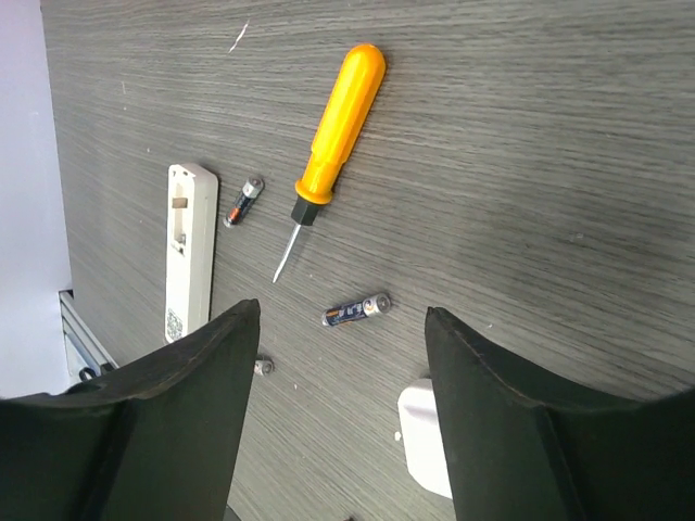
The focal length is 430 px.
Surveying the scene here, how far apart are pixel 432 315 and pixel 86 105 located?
1.561 ft

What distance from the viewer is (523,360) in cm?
9.2

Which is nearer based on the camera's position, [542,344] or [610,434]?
[610,434]

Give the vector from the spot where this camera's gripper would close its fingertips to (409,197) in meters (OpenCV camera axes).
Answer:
(0.029, -0.045, 0.035)

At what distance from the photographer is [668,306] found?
127 millimetres

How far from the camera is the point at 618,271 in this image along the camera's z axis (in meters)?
0.134

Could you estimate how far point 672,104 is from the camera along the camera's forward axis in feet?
0.388

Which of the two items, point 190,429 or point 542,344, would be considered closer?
point 190,429

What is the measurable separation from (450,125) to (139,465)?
0.150 metres

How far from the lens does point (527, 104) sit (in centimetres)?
14.5

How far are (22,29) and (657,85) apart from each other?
27.45 inches

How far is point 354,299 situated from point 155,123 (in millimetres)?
239

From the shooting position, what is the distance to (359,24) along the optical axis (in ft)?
0.613

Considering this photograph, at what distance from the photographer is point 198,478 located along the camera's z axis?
91mm

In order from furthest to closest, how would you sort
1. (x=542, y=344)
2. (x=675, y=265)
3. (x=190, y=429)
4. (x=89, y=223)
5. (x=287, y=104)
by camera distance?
(x=89, y=223) > (x=287, y=104) > (x=542, y=344) > (x=675, y=265) > (x=190, y=429)

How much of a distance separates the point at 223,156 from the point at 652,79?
23.5 centimetres

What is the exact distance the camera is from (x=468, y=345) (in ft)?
0.326

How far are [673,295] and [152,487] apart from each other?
0.144 meters

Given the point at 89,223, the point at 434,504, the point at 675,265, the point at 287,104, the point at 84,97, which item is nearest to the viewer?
the point at 675,265

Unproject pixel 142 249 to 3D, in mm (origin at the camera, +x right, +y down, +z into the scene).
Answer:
(-198, -11, 406)

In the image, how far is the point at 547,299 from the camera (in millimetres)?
151

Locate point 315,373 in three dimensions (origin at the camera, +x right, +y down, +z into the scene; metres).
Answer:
(-0.020, 0.068, 0.252)

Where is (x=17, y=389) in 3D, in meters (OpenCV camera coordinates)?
(-0.543, 0.211, 0.689)

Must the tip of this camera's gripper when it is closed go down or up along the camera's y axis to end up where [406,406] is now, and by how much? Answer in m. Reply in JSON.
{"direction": "down", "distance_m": 0.045}

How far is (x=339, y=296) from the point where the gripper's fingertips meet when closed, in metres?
0.077

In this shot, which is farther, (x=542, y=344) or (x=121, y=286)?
(x=121, y=286)

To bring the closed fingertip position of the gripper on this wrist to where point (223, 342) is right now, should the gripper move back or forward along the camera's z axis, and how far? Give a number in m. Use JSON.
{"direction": "back", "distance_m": 0.043}
